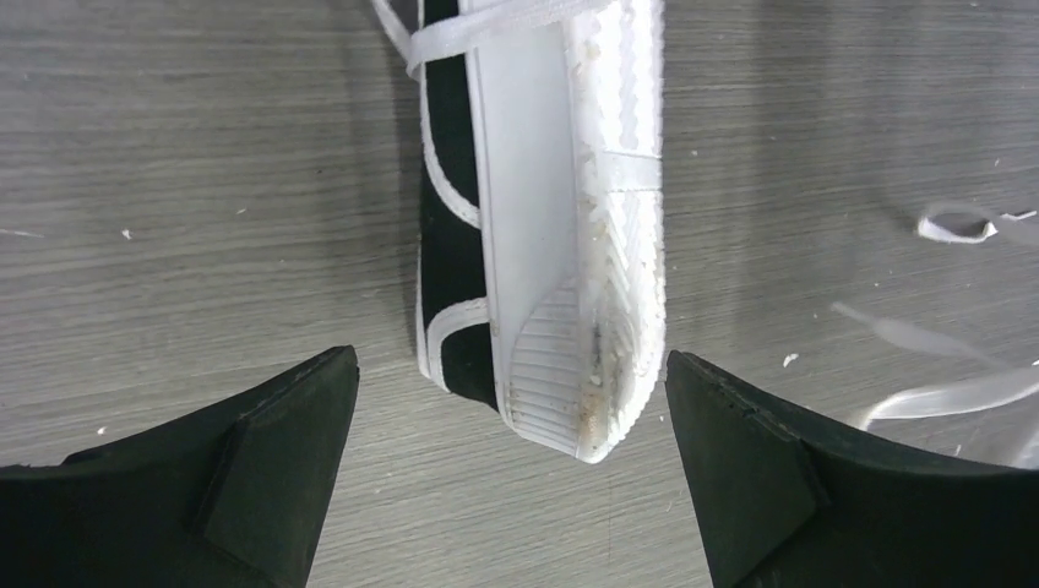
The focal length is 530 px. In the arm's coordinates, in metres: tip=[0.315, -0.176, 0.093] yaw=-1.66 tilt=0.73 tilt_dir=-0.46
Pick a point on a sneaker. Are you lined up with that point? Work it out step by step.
Sneaker: at (536, 70)
Going straight down, the gripper lands at: (453, 305)
Error right in the image ≈ 0.009 m
Error up in the image ≈ 0.078 m
Image right, in the arm's axes = (cos(yaw), sin(yaw)) = (cos(-1.66), sin(-1.66)) = (-0.089, -0.996)
Image up, in the arm's axes = (-sin(yaw), cos(yaw)) = (0.996, -0.089)
Move = error right × image right + error up × image up = 0.009 × (-0.089, -0.996) + 0.078 × (0.996, -0.089) = (0.077, -0.016) m
Goal = tip + move = (0.315, -0.176) + (0.077, -0.016) = (0.392, -0.192) m
Distance to move = √(0.077² + (-0.016)²) = 0.079 m
Lined up (within 0.02 m)? 0.079 ≥ 0.02, so no
